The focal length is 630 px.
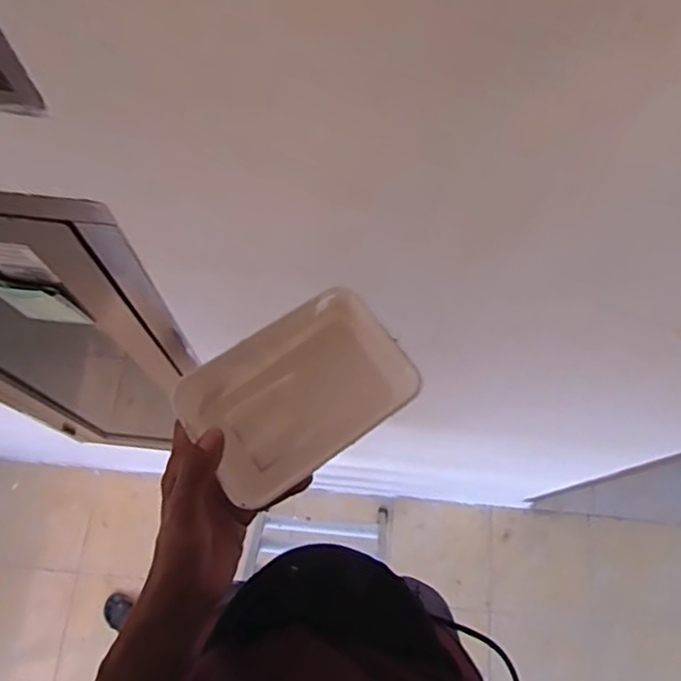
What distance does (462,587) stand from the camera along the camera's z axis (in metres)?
2.42

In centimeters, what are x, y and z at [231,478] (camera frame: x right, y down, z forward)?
(-8.3, 10.5, 47.7)

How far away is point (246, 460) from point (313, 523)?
1.91m

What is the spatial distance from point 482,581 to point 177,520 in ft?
7.44

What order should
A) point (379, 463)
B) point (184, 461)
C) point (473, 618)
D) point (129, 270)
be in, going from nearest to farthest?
point (184, 461) → point (129, 270) → point (379, 463) → point (473, 618)

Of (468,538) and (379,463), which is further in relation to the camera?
(468,538)

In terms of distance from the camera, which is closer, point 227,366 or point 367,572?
point 227,366

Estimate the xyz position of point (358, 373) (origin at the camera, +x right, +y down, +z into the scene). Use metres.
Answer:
(0.014, 0.027, 0.509)

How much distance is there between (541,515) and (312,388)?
2285mm

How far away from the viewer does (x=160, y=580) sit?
1.454 feet

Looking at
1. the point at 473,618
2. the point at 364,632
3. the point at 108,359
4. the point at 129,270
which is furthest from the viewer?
the point at 473,618

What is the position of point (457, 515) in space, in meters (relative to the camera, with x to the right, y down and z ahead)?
(0.457, 0.684, 2.455)

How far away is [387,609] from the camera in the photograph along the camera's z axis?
0.58 metres

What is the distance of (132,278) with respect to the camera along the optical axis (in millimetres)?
778

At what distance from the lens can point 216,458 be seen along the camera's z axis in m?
0.45

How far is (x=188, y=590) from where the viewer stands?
0.44 m

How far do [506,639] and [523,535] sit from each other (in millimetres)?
391

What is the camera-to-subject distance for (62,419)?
1.84 meters

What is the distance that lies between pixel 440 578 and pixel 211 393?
2134 millimetres

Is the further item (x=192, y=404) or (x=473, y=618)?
(x=473, y=618)

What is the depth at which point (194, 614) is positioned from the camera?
0.44 m

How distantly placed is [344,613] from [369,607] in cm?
2.4

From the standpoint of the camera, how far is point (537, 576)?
8.102ft
